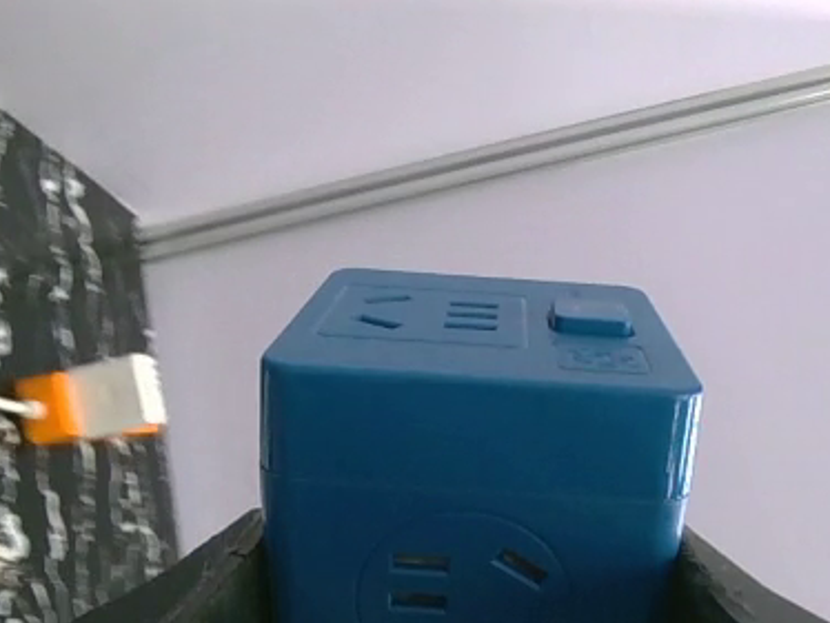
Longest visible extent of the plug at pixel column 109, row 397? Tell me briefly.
Best guess, 0.084 m.
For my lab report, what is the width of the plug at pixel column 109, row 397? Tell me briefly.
That'd be about 0.057 m.
